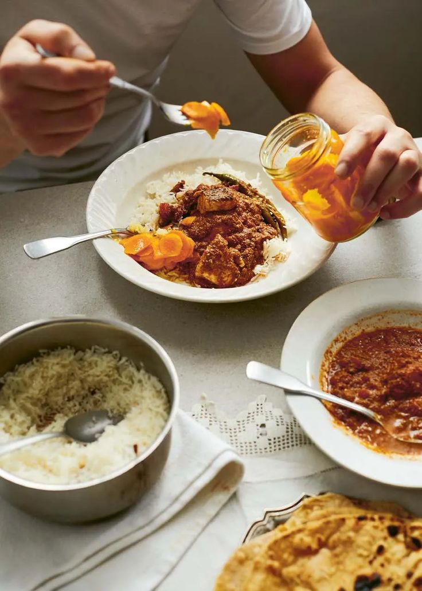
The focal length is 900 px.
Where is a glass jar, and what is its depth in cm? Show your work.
Location: (315, 176)
Endpoints: (281, 122), (352, 237)
Size in pixels = √((352 - 281)² + (237 - 122)²) = 135 px
Physical size ≈ 13.3 cm
Distance from the camera = focal length · physical size / size in pixels = 900 · 13.3 / 135 = 88.7 cm
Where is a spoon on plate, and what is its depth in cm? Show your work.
Location: (66, 242)
Endpoints: (24, 251), (132, 232)
Size in pixels = √((132 - 24)² + (251 - 232)²) = 110 px
Physical size ≈ 11.4 cm
Distance from the camera = focal length · physical size / size in pixels = 900 · 11.4 / 110 = 93.3 cm
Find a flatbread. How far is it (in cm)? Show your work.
Location: (341, 508)
Endpoints: (294, 511), (413, 515)
Size in pixels = √((413 - 294)² + (515 - 511)²) = 119 px
Physical size ≈ 10.0 cm
Distance from the camera = focal length · physical size / size in pixels = 900 · 10.0 / 119 = 75.6 cm
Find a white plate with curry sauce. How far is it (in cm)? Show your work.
Location: (187, 157)
Endpoints: (98, 179), (329, 255)
Size in pixels = √((329 - 98)² + (255 - 179)²) = 243 px
Physical size ≈ 27.9 cm
Distance from the camera = focal length · physical size / size in pixels = 900 · 27.9 / 243 = 103.3 cm
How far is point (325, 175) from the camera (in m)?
0.862
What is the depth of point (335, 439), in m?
0.789
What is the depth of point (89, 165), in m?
1.202
